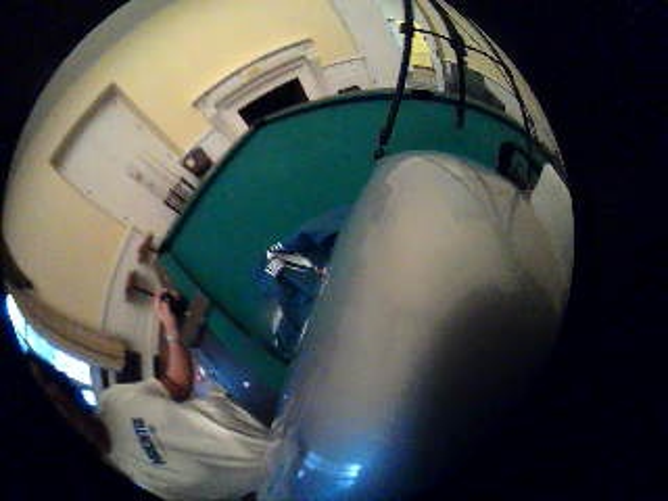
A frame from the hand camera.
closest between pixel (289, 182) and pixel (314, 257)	pixel (314, 257)
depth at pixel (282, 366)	9 in
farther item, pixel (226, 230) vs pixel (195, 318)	pixel (226, 230)
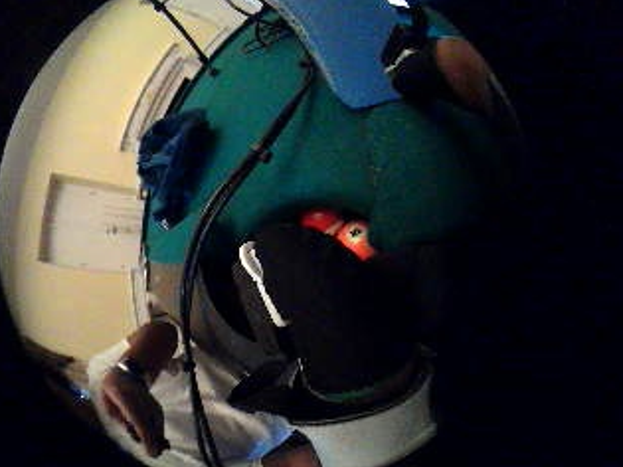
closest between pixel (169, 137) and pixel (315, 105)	pixel (315, 105)
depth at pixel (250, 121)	6 in
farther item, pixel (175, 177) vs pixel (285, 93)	pixel (175, 177)
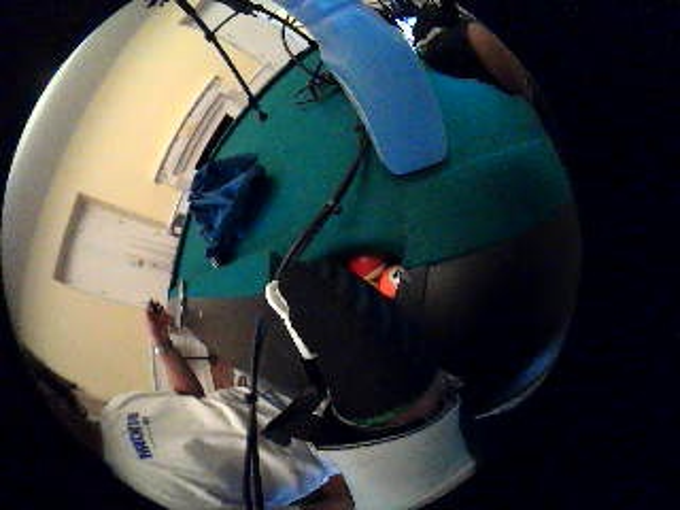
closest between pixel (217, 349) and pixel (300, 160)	pixel (217, 349)
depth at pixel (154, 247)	94 in
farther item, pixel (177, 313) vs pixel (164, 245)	pixel (164, 245)
